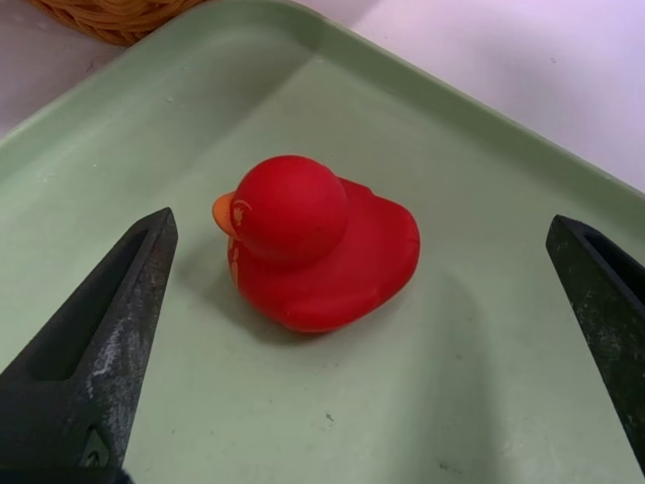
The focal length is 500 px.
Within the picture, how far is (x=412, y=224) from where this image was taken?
0.439 ft

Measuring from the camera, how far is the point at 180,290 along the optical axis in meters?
0.141

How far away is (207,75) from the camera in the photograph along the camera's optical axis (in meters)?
0.185

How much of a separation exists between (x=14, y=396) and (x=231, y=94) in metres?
0.135

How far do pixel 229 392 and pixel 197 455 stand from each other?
0.055ft

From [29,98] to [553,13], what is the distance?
8.92 inches

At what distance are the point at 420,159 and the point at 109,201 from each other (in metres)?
0.104

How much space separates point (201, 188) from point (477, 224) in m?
0.090

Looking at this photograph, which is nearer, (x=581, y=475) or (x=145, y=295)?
(x=145, y=295)

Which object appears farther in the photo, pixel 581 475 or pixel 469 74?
pixel 469 74

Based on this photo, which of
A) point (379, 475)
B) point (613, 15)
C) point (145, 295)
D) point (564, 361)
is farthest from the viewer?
point (613, 15)

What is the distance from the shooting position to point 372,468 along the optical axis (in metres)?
0.123

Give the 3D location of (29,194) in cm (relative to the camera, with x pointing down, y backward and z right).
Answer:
(-1.4, -15.1, -8.9)

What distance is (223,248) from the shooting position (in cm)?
14.9

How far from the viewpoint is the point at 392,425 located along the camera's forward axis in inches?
5.05

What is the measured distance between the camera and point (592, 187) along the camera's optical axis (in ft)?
0.563

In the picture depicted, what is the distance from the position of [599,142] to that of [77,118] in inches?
7.50

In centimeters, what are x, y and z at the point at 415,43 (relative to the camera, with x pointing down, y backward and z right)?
(-8.4, -21.1, 3.9)

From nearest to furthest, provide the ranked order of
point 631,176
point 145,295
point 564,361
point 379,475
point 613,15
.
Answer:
point 145,295, point 379,475, point 564,361, point 631,176, point 613,15

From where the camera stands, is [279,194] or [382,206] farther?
[382,206]

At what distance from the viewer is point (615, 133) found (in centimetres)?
19.6

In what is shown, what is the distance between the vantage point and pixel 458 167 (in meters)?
0.176

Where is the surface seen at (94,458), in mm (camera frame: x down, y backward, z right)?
(32, -74, -34)
